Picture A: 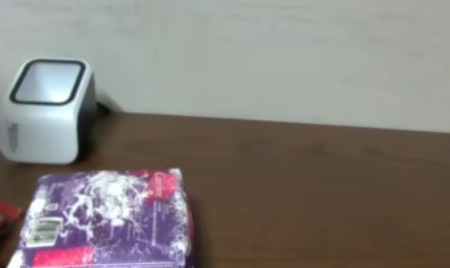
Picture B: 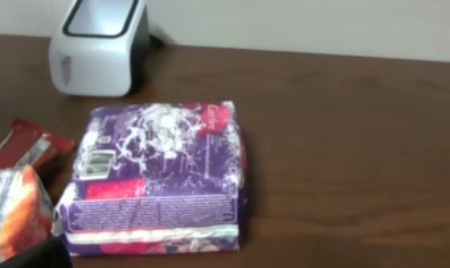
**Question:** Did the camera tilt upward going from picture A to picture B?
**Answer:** no

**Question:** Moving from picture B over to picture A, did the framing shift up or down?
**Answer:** up

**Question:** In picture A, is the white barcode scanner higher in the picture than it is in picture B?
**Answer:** no

